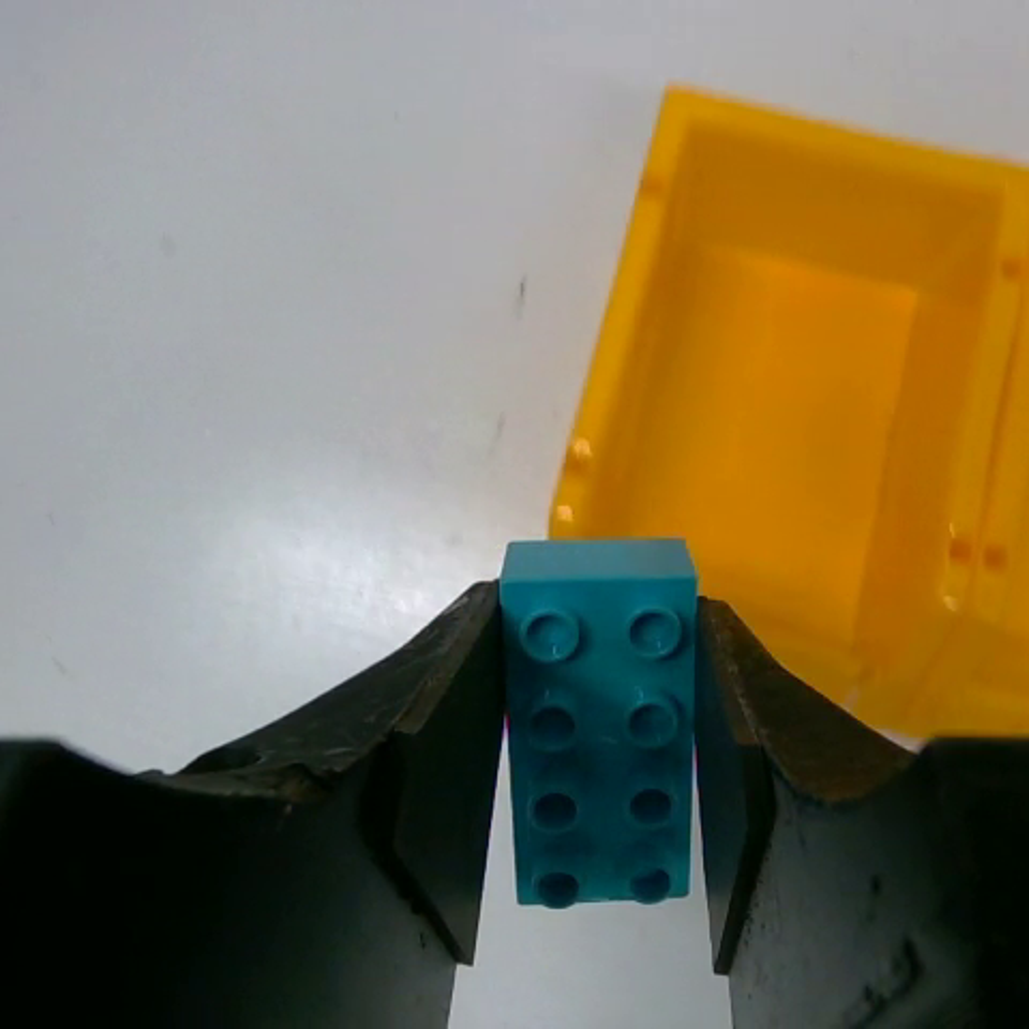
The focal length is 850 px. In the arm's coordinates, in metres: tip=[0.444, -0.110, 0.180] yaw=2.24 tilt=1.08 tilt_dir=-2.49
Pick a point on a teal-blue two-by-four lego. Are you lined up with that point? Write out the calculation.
Teal-blue two-by-four lego: pixel (597, 740)
Where the gripper would land if it went straight down: (600, 616)
Error right in the picture ≈ 0.000 m
Error up in the picture ≈ -0.021 m
Picture right, in the arm's axes = (cos(yaw), sin(yaw)) = (cos(2.24), sin(2.24)) = (-0.620, 0.784)
Picture up, in the arm's axes = (-sin(yaw), cos(yaw)) = (-0.784, -0.620)
Move = error right * picture right + error up * picture up = 0.000 * (-0.620, 0.784) + (-0.021) * (-0.784, -0.620) = (0.016, 0.013) m
Goal = tip + move = (0.444, -0.110) + (0.016, 0.013) = (0.460, -0.097) m
Length of the move = sqrt(0.016^2 + 0.013^2) = 0.021 m
Lined up (within 0.02 m)? 0.021 >= 0.02, so no
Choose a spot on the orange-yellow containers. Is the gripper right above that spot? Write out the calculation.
Orange-yellow containers: pixel (796, 427)
Where the gripper would land if it went straight down: (600, 616)
Error right in the picture ≈ 0.072 m
Error up in the picture ≈ 0.085 m
Picture right, in the arm's axes = (cos(yaw), sin(yaw)) = (cos(2.24), sin(2.24)) = (-0.620, 0.784)
Picture up, in the arm's axes = (-sin(yaw), cos(yaw)) = (-0.784, -0.620)
Move = error right * picture right + error up * picture up = 0.072 * (-0.620, 0.784) + 0.085 * (-0.784, -0.620) = (-0.111, 0.004) m
Goal = tip + move = (0.444, -0.110) + (-0.111, 0.004) = (0.333, -0.106) m
Length of the move = sqrt((-0.111)^2 + 0.004^2) = 0.111 m
Lined up (within 0.02 m)? 0.111 >= 0.02, so no
